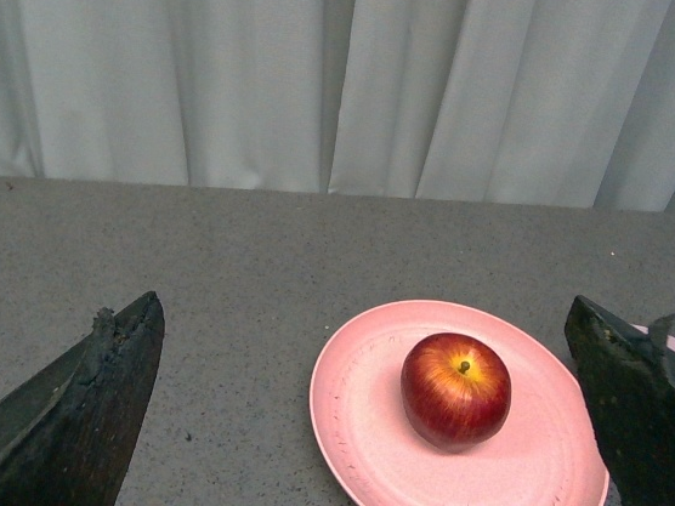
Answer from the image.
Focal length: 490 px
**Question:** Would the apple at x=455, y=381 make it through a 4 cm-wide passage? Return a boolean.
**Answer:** False

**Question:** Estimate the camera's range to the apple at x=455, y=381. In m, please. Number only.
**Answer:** 0.337

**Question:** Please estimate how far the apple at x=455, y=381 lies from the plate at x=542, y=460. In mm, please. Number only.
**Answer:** 107

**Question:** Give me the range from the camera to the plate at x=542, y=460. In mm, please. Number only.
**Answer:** 367

